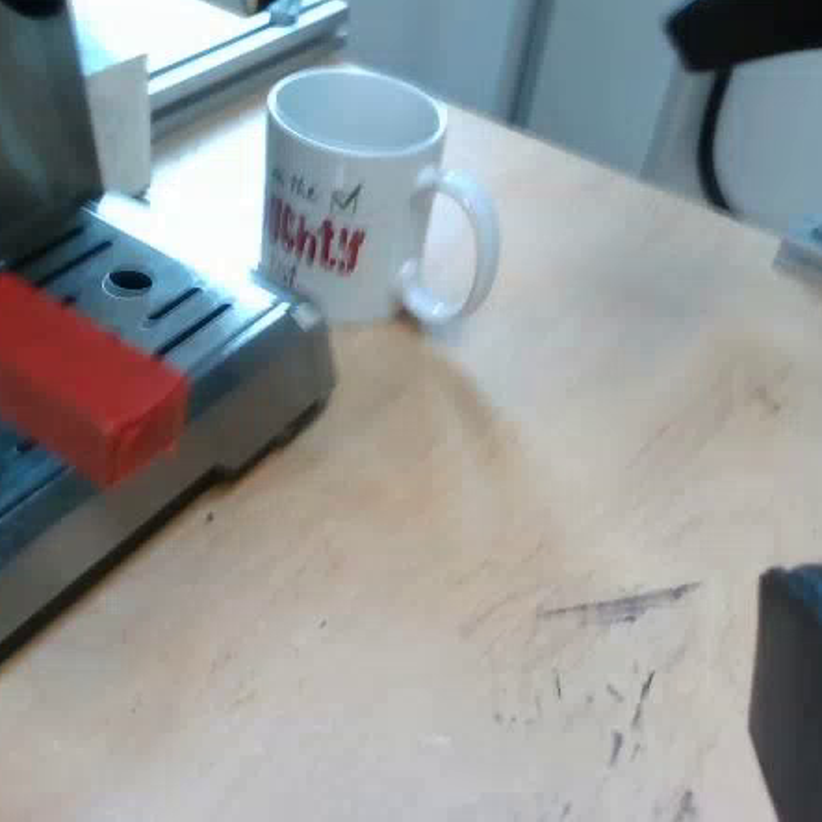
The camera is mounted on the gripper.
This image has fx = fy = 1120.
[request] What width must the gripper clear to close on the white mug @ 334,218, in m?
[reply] 0.101 m
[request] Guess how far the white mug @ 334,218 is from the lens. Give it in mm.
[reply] 493 mm
